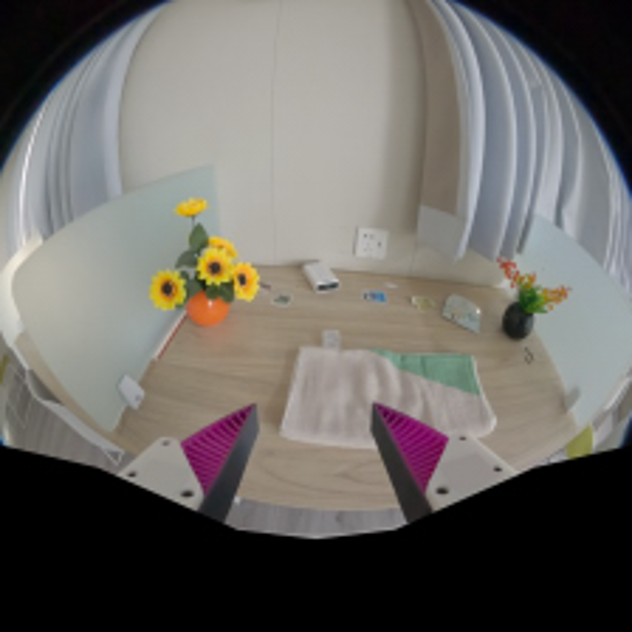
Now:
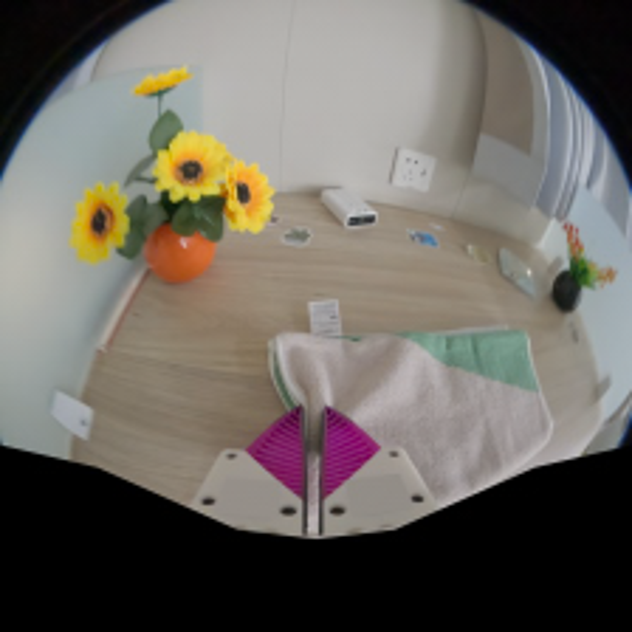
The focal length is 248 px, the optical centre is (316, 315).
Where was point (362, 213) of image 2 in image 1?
[328, 281]
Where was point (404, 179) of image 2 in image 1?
[365, 250]
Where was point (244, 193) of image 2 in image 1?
[243, 280]
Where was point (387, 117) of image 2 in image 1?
[347, 204]
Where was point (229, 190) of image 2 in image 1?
[235, 279]
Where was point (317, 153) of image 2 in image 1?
[299, 237]
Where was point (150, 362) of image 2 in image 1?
[187, 368]
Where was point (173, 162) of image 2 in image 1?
[206, 263]
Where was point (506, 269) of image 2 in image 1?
[447, 312]
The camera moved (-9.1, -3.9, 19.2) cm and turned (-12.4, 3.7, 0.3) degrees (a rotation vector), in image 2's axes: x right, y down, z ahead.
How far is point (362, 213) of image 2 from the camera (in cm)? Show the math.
Match in image 1: (328, 281)
Lens distortion: too large to triangulate
Estimated depth ≈ 39.9 cm
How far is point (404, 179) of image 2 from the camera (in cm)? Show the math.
Match in image 1: (365, 250)
Lens distortion: too large to triangulate
Estimated depth ≈ 44.0 cm
